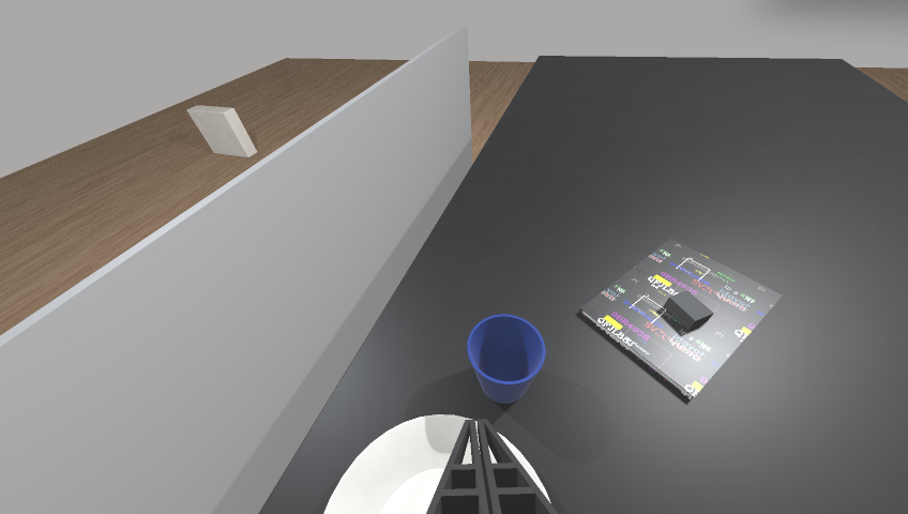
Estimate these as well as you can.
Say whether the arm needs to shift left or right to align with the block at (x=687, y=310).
Right

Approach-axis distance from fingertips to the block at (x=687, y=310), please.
Approx. 29.0 cm

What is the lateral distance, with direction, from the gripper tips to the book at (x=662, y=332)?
27.3 cm to the right

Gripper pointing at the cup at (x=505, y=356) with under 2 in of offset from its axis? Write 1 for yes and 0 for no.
0

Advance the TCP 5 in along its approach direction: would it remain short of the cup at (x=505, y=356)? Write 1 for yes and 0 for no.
1

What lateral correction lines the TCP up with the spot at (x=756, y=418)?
33.0 cm to the right

